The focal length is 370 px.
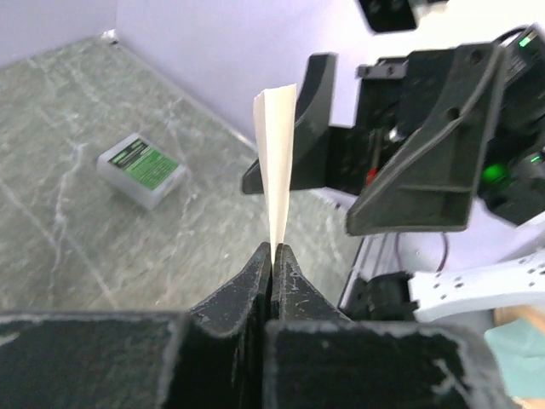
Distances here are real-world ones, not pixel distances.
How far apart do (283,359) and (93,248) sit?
1.835ft

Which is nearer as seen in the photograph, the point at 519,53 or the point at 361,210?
the point at 361,210

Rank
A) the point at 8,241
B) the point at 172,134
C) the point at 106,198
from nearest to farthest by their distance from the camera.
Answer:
the point at 8,241
the point at 106,198
the point at 172,134

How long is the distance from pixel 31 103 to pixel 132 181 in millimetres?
231

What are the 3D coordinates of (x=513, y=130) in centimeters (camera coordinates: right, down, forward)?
(18.1, -5.5, 26.5)

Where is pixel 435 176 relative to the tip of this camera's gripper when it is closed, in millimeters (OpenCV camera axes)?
(86, -33, 45)

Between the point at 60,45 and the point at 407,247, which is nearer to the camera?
the point at 60,45

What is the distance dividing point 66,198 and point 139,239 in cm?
11.9

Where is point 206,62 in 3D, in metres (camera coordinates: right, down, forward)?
(-0.138, -0.299, 0.783)

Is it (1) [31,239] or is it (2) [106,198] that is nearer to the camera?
(1) [31,239]

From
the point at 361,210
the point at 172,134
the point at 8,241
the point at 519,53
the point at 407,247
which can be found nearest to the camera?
the point at 361,210

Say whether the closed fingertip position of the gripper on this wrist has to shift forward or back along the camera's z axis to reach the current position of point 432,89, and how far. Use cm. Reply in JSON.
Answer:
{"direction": "forward", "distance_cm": 6.7}

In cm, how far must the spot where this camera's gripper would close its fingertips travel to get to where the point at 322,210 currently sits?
63.7

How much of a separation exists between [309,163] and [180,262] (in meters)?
0.36

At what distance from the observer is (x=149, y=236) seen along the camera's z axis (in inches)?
22.64

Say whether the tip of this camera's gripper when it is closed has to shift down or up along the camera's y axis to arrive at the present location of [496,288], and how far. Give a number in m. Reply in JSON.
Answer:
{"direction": "down", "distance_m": 0.091}

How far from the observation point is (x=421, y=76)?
22.2cm

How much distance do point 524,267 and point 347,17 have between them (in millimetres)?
473

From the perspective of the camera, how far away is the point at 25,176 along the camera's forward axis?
0.55 m

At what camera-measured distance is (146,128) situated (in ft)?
2.29

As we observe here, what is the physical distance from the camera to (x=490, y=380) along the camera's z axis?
3.0 cm

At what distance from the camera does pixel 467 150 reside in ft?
0.63

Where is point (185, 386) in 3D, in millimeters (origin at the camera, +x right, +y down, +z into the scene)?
(-8, 17, 35)

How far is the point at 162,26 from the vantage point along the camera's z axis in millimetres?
778

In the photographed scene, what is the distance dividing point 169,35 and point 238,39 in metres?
0.16

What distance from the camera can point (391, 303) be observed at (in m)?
0.52

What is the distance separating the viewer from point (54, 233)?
1.699ft
